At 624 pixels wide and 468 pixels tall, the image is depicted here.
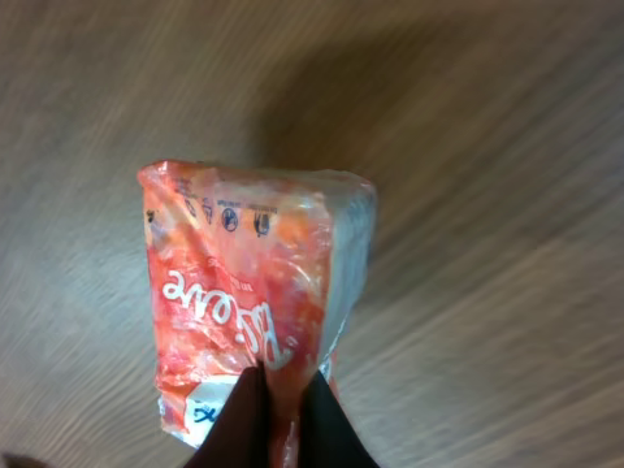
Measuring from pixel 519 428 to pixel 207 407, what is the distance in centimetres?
10.8

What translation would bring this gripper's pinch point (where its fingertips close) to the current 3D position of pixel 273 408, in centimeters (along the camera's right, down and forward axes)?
(-0.1, 0.0, -1.3)

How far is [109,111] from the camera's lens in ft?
0.449

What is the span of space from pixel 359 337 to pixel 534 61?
96mm

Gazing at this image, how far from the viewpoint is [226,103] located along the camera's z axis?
129 millimetres

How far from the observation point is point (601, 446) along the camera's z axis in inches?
5.62

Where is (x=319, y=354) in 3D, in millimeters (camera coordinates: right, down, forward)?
(1, 23, 82)

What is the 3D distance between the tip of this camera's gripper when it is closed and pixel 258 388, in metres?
0.016

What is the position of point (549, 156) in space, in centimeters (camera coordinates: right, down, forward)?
(6.4, -2.1, 11.8)

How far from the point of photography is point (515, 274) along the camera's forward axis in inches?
5.11

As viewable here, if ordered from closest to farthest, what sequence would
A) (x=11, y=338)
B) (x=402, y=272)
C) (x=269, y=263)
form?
1. (x=269, y=263)
2. (x=402, y=272)
3. (x=11, y=338)

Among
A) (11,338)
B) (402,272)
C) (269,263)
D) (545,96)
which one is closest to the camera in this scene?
(269,263)

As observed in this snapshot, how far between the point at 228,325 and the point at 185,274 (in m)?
0.016

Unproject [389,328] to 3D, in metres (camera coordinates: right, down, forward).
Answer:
(0.026, 0.032, 0.143)

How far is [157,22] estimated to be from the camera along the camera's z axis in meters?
0.125

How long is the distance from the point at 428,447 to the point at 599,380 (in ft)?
0.198

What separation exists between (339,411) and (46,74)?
143 mm

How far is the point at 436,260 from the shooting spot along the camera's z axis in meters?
0.133

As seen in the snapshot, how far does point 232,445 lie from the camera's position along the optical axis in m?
0.060

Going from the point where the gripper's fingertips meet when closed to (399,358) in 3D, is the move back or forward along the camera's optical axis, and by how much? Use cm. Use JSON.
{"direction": "forward", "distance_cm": 5.2}

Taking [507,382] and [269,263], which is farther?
[507,382]

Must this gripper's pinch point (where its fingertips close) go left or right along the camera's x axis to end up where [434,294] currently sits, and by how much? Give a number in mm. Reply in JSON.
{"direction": "right", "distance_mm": 45}

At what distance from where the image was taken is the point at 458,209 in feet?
0.416

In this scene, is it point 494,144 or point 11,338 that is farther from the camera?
point 11,338

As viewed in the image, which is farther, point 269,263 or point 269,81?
point 269,81

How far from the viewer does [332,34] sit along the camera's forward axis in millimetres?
117

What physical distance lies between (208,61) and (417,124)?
0.213 ft
